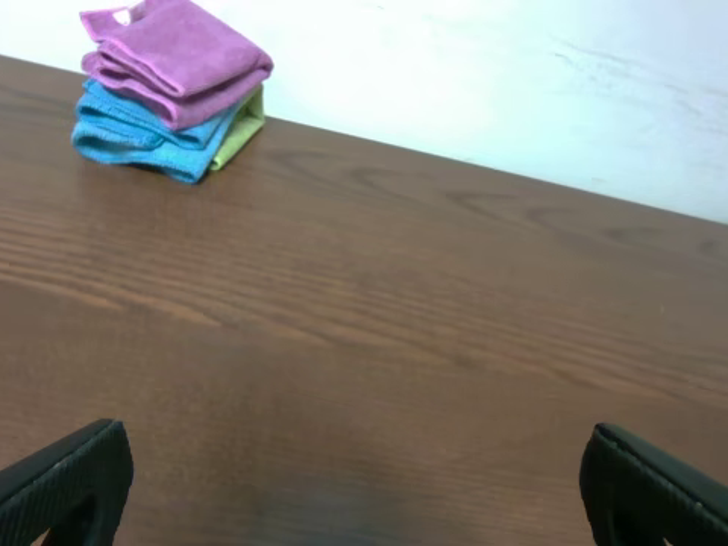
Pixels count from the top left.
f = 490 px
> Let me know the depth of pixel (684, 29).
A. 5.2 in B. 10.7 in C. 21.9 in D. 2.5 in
C. 21.9 in
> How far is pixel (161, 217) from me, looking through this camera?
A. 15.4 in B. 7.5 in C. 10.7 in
A. 15.4 in
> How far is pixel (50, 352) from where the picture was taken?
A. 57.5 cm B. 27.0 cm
B. 27.0 cm
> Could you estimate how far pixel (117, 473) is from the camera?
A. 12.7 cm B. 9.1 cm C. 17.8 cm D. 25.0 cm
B. 9.1 cm
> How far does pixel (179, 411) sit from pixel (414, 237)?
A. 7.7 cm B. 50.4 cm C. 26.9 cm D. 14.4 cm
C. 26.9 cm
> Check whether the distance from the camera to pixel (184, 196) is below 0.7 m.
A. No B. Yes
B. Yes
